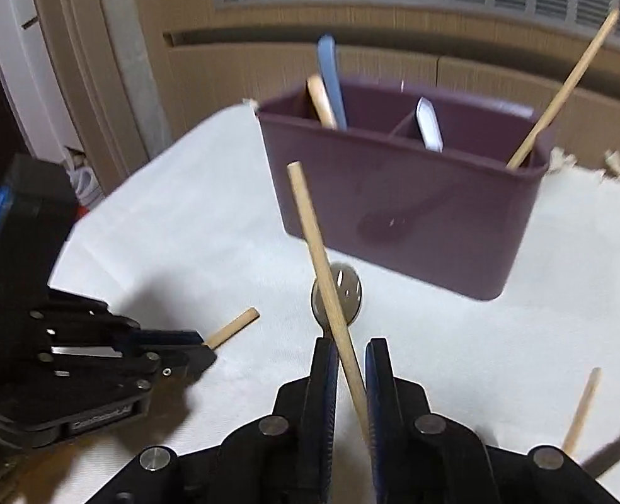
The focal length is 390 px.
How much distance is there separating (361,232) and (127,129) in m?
0.530

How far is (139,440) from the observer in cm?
20.3

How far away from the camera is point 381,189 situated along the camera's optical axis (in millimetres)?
226

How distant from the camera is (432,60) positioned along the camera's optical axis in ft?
1.122

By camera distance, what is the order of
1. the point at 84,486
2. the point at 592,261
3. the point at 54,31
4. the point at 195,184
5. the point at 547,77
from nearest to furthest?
the point at 84,486
the point at 592,261
the point at 547,77
the point at 195,184
the point at 54,31

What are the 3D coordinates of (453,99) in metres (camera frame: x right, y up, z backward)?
(0.096, 0.105, -0.238)

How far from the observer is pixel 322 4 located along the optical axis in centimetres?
36.1

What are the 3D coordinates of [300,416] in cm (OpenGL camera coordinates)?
(-0.3, -3.6, -8.1)

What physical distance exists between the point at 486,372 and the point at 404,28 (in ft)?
1.056

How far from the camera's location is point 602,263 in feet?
0.788

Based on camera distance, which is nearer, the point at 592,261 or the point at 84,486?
the point at 84,486

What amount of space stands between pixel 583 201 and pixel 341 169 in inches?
9.14

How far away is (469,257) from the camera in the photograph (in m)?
0.223

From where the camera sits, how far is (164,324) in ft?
0.871

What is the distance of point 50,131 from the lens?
5.012ft

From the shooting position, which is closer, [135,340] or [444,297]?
[135,340]

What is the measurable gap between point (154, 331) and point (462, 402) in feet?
0.604

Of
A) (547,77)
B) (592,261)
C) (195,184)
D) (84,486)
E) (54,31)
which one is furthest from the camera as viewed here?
(54,31)

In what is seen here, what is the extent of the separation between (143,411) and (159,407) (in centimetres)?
6.2

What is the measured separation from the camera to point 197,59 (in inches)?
20.64

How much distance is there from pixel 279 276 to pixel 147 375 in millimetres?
129

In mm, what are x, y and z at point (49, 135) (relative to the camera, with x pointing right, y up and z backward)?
(-1300, 560, -1535)

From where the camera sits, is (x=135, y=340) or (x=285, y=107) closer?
(x=135, y=340)
